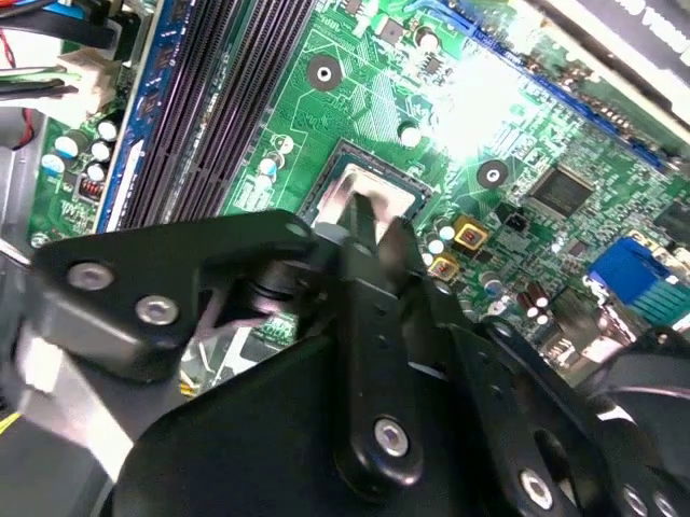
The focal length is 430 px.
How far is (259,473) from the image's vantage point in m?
0.056

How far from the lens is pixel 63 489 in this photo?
8.46 inches

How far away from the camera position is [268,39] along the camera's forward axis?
0.139 metres

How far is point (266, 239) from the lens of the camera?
4.02 inches

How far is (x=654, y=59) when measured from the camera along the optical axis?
80mm

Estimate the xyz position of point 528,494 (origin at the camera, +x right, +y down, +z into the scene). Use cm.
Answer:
(2.8, 3.7, 6.5)

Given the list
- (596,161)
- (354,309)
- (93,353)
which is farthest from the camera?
(596,161)

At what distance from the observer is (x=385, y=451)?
61 millimetres

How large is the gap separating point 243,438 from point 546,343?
0.192m

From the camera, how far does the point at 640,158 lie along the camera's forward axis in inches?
6.47

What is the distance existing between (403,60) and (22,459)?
261mm

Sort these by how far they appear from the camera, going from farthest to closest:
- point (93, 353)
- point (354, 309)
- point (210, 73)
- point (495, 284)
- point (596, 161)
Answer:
point (495, 284) → point (596, 161) → point (210, 73) → point (354, 309) → point (93, 353)

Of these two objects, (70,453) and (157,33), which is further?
(70,453)

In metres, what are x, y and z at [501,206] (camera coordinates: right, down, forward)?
(0.065, -0.021, 0.175)

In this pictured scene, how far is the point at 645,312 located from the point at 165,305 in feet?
0.593

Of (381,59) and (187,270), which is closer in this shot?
(187,270)

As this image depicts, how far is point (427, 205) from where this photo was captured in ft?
0.573

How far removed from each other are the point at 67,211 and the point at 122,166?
59mm

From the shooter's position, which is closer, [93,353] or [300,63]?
[93,353]

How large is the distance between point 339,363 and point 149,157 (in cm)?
11.9

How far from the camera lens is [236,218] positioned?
103 mm

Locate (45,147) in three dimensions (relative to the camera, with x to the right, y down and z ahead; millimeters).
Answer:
(-114, -42, 161)

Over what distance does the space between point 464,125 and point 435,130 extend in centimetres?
1.1
